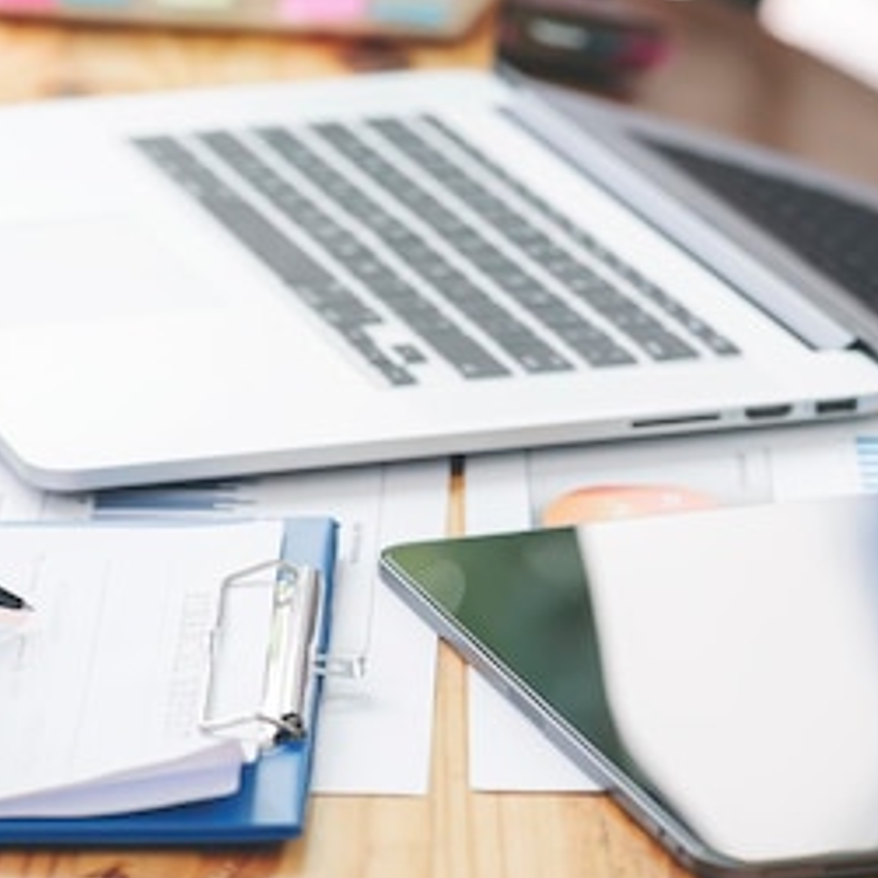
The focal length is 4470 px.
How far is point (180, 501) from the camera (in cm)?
114.2
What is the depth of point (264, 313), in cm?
122.8
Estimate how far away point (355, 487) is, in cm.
114.8
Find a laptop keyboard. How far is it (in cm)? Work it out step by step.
Pixel: (428, 250)
Edge pixels: (141, 145), (722, 355)
Size in the image = √((722 − 141)² + (355 − 145)²) = 618 px
Actual size ≈ 17.4 cm
Depth = focal length × actual size ÷ size in the image = 4470 × 17.4 ÷ 618 = 125.9 cm
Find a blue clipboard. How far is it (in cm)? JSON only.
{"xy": [169, 823], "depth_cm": 99.9}
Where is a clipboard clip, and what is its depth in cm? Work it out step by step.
Pixel: (278, 655)
Edge pixels: (253, 739), (292, 564)
Size in the image = √((292 − 253)² + (739 − 564)²) = 179 px
Actual size ≈ 4.2 cm
Depth = focal length × actual size ÷ size in the image = 4470 × 4.2 ÷ 179 = 104.9 cm
